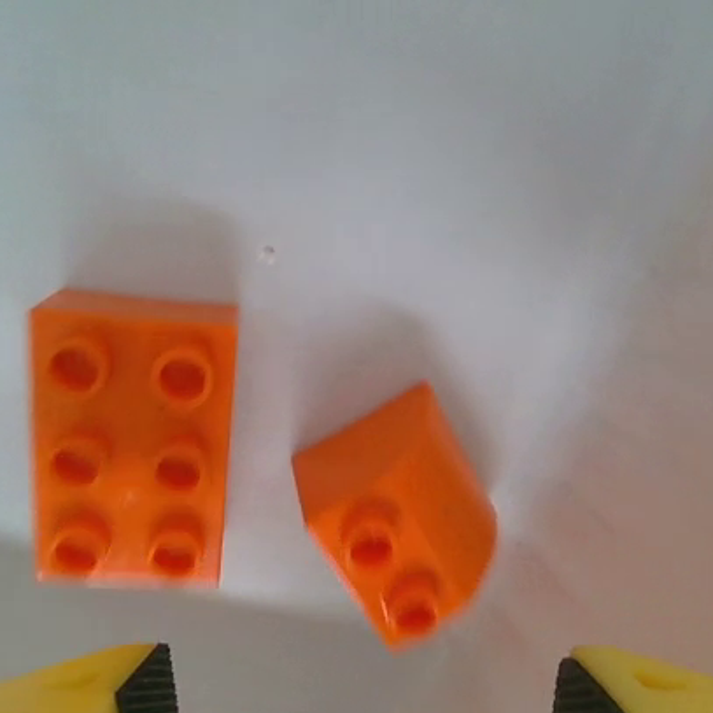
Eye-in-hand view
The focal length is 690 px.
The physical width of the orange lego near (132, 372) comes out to 31 mm.
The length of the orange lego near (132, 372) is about 50 mm.
